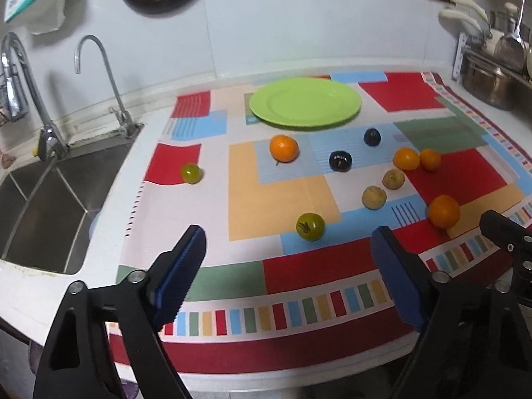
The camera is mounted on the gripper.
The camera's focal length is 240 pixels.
which way must the tap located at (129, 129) travel sideways to end up centred in the photo?
Answer: right
When the tap is moved to the green plate located at (303, 102), does it go right or left in the photo?
Answer: right
Judging by the photo, is the green tomato located at (309, 225) more to the left or more to the right than the tap?
Answer: right
Moving the green plate located at (303, 102) toward the green tomato located at (309, 225): up or down, as seen in the picture?
Answer: down
Does the green tomato located at (309, 225) measure more than 70 millimeters in width?
Answer: no
Is the green tomato located at (309, 225) a place that the green plate located at (303, 102) reaches by moving closer to the camera or farther from the camera?
Answer: closer
Measured from the camera, is the tap farther or closer than the green tomato located at (309, 225)?
Answer: farther
Considering only the vertical axis of the image, is the green tomato located at (309, 225) down or up from the tap?
Answer: down
